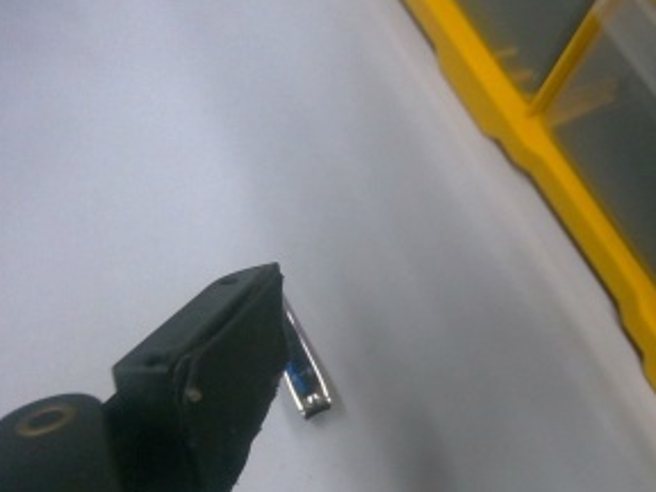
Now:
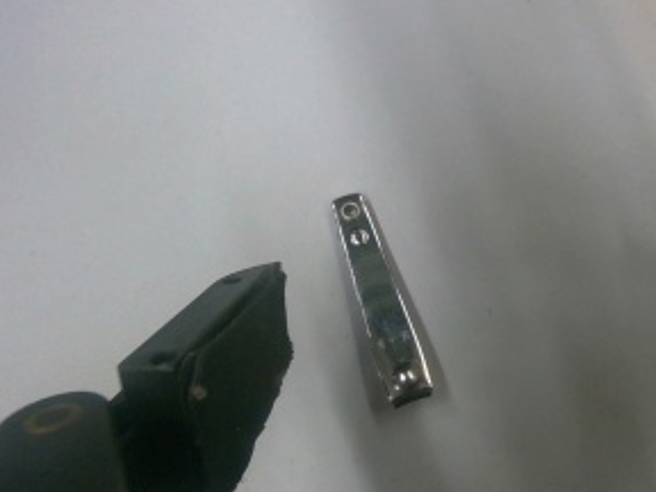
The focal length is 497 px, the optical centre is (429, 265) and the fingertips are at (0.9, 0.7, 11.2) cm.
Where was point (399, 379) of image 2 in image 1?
[308, 400]
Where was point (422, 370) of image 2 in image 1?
[323, 392]
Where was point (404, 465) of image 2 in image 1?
[315, 464]
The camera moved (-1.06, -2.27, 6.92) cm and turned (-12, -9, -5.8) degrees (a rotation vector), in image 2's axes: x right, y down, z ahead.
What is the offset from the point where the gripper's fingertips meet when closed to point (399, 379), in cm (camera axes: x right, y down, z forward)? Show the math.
Match in image 1: (308, 400)
Lens distortion: small
With the camera's turn undone = (308, 400) rotated by (12, 9, 5.8) degrees = (384, 282)
Disparity in y = 282 - 379 = -97 px
Pixels from centre = 282 - 265 = 17 px
Depth = (focal length * move down - pixels from centre * move ahead) / disparity = (497 * (-2.27) - 17 * 6.92) / (-97) = (-1128.19 - 117.64) / (-97) = -1245.83 / (-97) = 12.8 cm
Right of the camera = (x - centre x) * depth / focal length = (399 - 429) * 12.8 / 497 = -0.8 cm
Down from the camera = (y - centre y) * depth / focal length = (379 - 265) * 12.8 / 497 = 2.9 cm
Offset = (right, down, depth) - fingertips = (-0.8, 2.9, 12.8) - (0.9, 0.7, 11.2) = (-1.7, 2.2, 1.6) cm
Would the fingertips close on that exact spot? no
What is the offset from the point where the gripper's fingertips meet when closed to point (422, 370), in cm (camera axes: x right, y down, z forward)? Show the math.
Match in image 1: (323, 392)
Lens distortion: small
With the camera's turn undone = (323, 392) rotated by (12, 9, 5.8) degrees = (398, 277)
Disparity in y = 277 - 370 = -93 px
Pixels from centre = 277 - 265 = 12 px
Depth = (focal length * move down - pixels from centre * move ahead) / disparity = (497 * (-2.27) - 12 * 6.92) / (-93) = (-1128.19 - 83.04) / (-93) = -1211.23 / (-93) = 13.0 cm
Right of the camera = (x - centre x) * depth / focal length = (422 - 429) * 13.0 / 497 = -0.2 cm
Down from the camera = (y - centre y) * depth / focal length = (370 - 265) * 13.0 / 497 = 2.7 cm
Offset = (right, down, depth) - fingertips = (-0.2, 2.7, 13.0) - (0.9, 0.7, 11.2) = (-1.1, 2.0, 1.8) cm
Would the fingertips close on that exact spot? no
